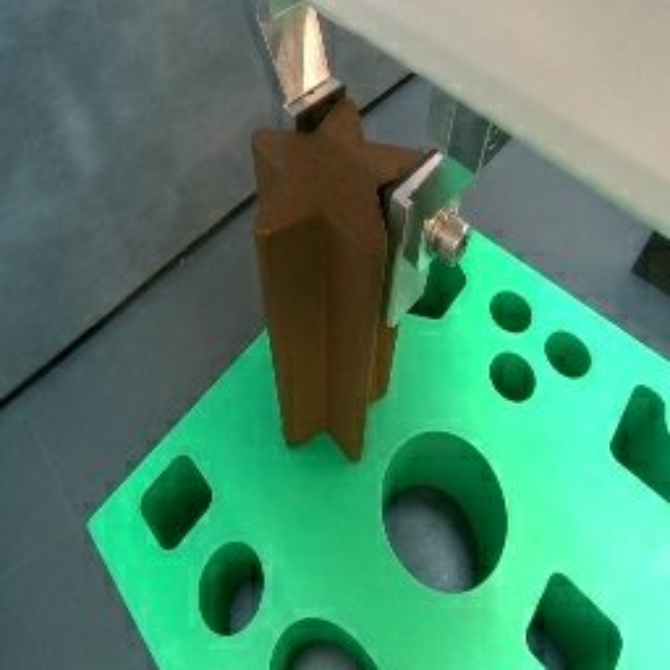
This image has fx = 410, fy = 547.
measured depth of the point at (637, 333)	266 millimetres.
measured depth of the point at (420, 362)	207 millimetres.
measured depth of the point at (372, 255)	109 millimetres.
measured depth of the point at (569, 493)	173 millimetres.
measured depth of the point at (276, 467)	186 millimetres.
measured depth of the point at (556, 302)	219 millimetres.
